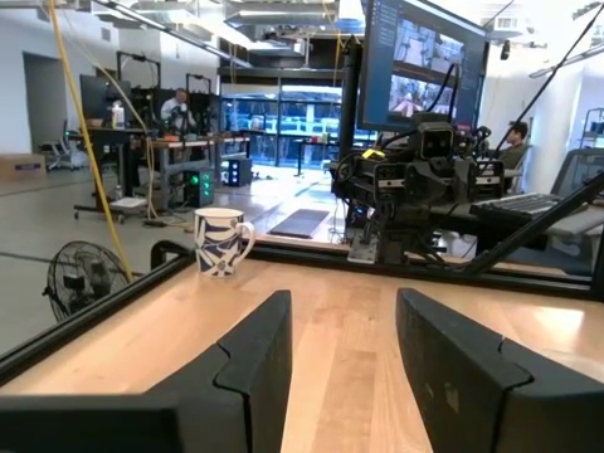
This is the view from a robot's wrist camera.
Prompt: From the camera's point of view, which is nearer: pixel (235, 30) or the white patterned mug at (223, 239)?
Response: The white patterned mug at (223, 239)

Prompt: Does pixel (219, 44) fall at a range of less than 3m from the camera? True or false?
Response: False

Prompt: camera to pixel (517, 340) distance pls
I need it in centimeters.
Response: Roughly 52.3cm

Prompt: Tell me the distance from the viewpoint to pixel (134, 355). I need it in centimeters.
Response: Roughly 44.0cm

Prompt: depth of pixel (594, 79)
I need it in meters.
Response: Roughly 4.635m

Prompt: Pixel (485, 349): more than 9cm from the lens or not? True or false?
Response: False

